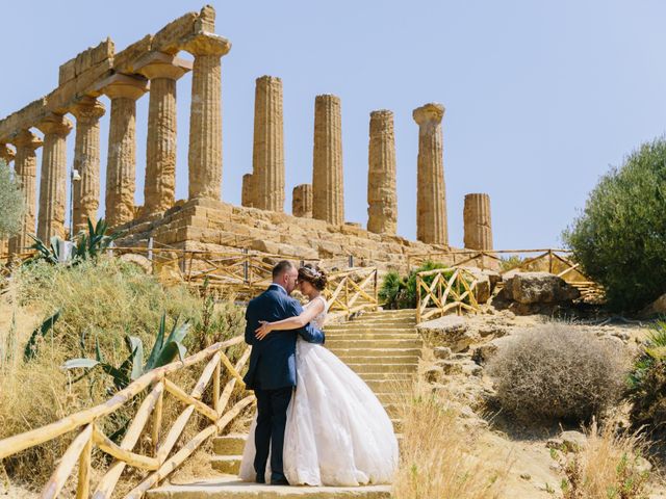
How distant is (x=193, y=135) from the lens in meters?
25.7

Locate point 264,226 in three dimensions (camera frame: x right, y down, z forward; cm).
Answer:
(-203, -70, 2473)

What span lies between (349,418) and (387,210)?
80.0ft

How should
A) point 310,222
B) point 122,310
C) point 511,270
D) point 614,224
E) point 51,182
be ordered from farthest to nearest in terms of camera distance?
point 51,182 > point 310,222 > point 511,270 > point 614,224 > point 122,310

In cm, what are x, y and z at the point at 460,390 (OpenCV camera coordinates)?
(177, 196, 1155)

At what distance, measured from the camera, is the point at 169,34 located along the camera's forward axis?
26359mm

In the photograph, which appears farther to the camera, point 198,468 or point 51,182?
point 51,182

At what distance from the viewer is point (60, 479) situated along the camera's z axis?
14.8 feet

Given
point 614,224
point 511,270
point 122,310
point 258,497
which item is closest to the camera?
point 258,497

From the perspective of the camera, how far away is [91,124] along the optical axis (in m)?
30.3

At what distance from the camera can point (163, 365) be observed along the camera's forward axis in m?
7.59

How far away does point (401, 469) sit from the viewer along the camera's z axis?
20.1ft

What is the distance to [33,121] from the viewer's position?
3238 centimetres

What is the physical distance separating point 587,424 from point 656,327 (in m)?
3.44

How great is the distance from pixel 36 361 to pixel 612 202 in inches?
498

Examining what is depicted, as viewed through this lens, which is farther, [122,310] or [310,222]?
[310,222]

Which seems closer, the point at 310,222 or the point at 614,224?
the point at 614,224

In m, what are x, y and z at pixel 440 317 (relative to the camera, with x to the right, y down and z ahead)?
(1.98, 1.26, 15.30)

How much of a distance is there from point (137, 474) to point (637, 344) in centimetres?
857

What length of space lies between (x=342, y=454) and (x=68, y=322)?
538 cm

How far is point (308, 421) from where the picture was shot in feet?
21.1

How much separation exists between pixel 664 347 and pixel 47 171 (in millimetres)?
26253

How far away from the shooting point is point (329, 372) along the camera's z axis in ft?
21.6
